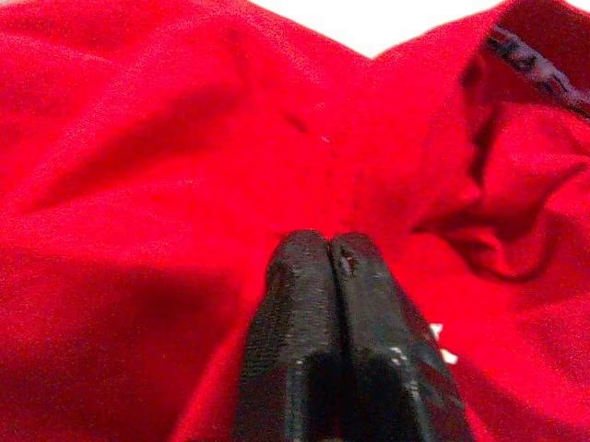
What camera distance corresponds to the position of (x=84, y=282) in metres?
0.077

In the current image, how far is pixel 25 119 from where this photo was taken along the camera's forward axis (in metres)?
0.098

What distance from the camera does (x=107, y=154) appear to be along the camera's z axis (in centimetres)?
9.4

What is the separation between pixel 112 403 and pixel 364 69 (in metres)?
0.108

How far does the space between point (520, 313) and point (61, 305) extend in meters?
0.116

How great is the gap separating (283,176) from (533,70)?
9.0 centimetres

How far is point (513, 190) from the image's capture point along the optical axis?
0.364ft

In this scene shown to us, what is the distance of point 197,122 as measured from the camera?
4.25 inches

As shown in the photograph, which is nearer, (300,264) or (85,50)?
(300,264)

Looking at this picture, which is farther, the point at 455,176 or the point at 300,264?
the point at 455,176

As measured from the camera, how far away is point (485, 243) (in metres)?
0.115

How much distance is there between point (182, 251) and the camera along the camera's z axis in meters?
0.086

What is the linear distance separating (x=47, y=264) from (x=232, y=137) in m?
0.060

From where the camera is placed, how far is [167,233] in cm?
8.9

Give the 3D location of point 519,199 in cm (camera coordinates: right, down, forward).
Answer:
(6.8, -0.7, 11.2)

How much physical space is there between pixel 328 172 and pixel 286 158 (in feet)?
0.049

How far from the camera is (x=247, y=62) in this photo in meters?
0.114

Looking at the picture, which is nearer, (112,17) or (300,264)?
(300,264)

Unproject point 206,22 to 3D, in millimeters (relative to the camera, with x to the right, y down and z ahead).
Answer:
(-26, -59, 109)

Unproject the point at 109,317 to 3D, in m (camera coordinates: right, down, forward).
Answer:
(-0.039, 0.020, 0.079)

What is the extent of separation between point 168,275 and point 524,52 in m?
0.126
